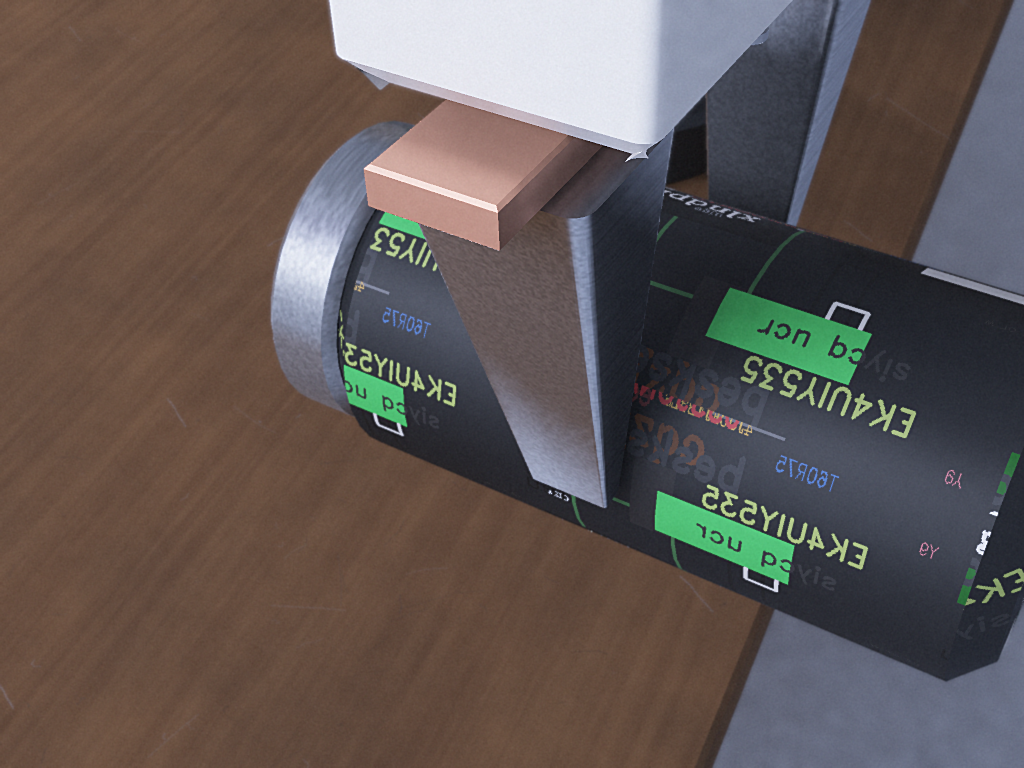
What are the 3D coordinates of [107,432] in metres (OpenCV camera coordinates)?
(-0.151, 0.018, 0.510)

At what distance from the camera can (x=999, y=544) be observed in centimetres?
19.1

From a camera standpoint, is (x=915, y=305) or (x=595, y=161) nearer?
(x=595, y=161)

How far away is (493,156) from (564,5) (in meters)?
0.02

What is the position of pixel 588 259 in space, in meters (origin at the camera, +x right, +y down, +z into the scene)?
(0.009, -0.015, 0.160)

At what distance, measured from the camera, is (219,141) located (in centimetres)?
64.1

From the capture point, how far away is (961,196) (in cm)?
171.5

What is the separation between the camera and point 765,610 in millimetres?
450

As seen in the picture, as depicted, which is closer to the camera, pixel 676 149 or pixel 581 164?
pixel 581 164

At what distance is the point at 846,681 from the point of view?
122.4 cm

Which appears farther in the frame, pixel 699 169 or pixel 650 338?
pixel 699 169

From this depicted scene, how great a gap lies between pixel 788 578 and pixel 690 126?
40.3 cm

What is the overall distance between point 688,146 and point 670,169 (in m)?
0.01

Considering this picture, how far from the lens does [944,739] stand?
118.1cm

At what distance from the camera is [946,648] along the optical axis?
0.20 metres

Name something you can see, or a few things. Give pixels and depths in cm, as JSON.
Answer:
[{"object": "jar", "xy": [747, 417], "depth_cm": 20.5}]

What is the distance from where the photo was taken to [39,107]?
2.180ft
